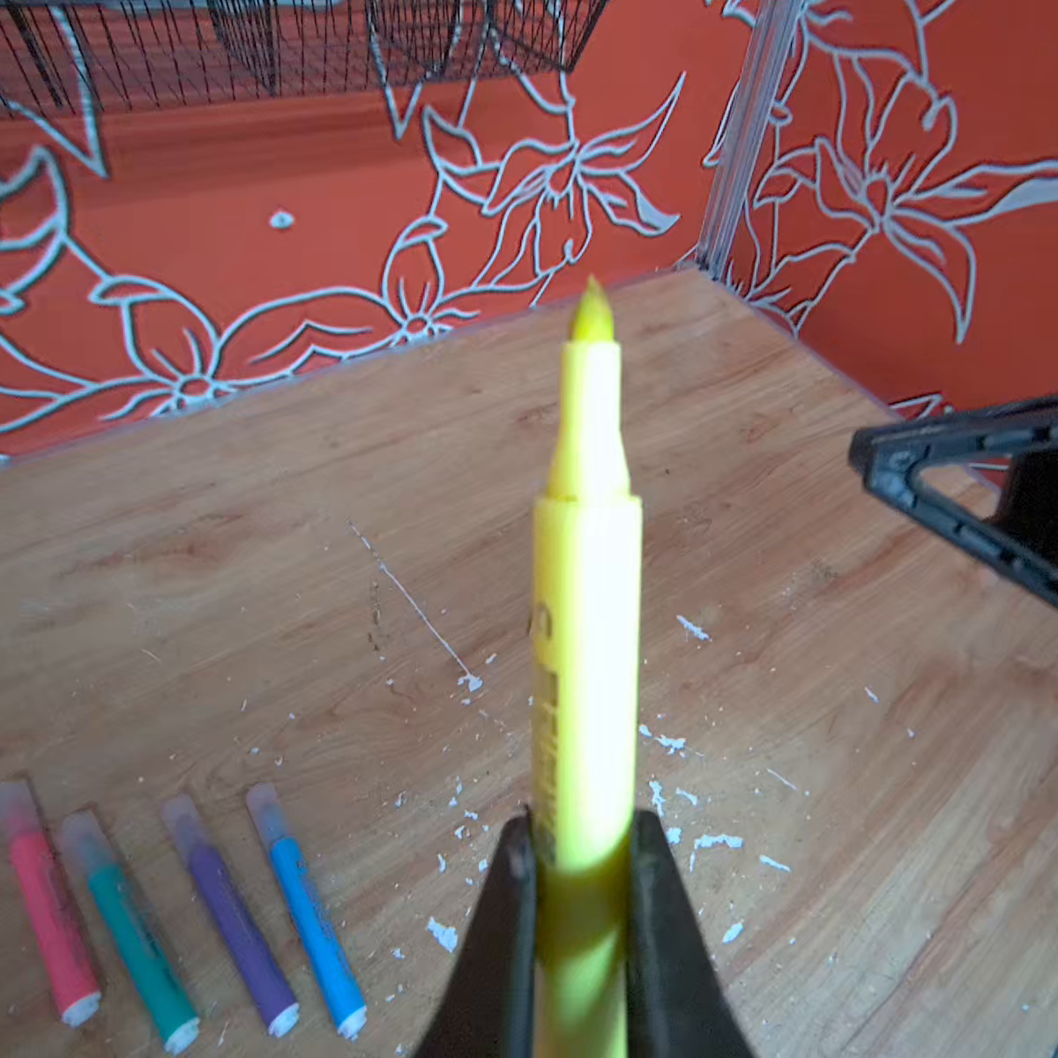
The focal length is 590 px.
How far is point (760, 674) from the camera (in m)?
0.450
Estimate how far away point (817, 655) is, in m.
0.466
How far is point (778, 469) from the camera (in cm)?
59.5
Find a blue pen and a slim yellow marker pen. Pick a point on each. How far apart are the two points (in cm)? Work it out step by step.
Blue pen: at (341, 997), depth ≈ 29.8 cm
Slim yellow marker pen: at (588, 516), depth ≈ 7.5 cm
Gap in the image plane ≈ 25.8 cm
Depth gap = 29.8 - 7.5 = 22.3 cm
Distance = √(gap in the image plane² + depth gap²) = √(25.8² + 22.3²) = 34.1 cm
